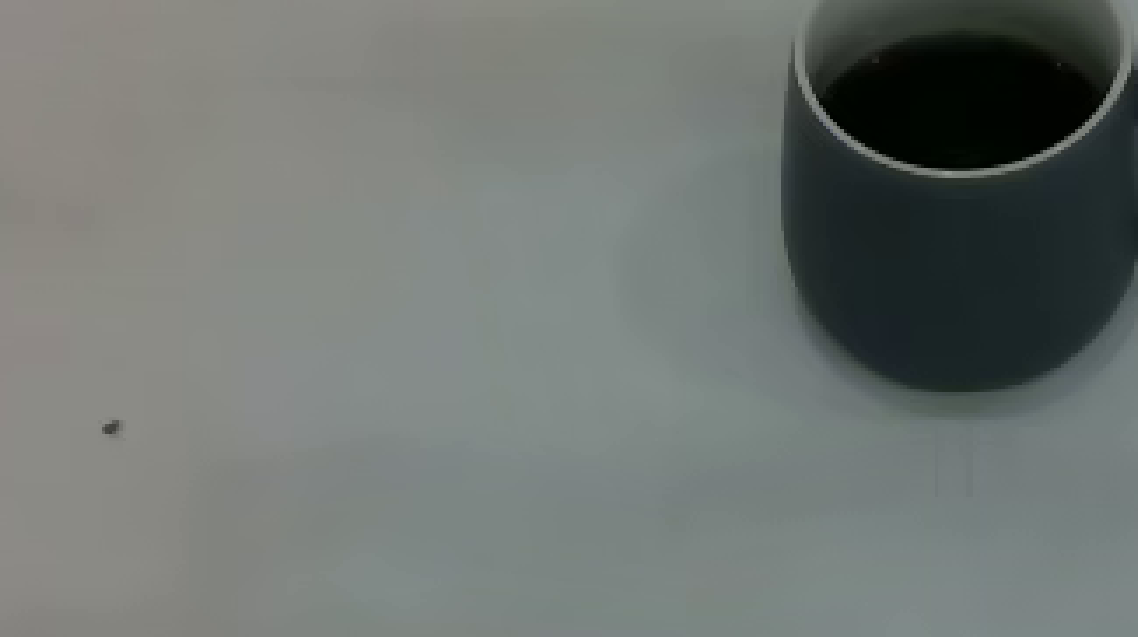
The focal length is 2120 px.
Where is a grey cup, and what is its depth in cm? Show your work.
Pixel: (943, 243)
Edges: (793, 269), (1132, 52)
Apparent size = sqrt((1132 - 793)^2 + (269 - 52)^2) = 403 px
True size: about 10.2 cm
Depth = focal length * true size / apparent size = 2120 * 10.2 / 403 = 53.7 cm
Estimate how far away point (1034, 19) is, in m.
0.541
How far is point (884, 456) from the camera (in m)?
0.552
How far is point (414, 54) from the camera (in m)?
0.616
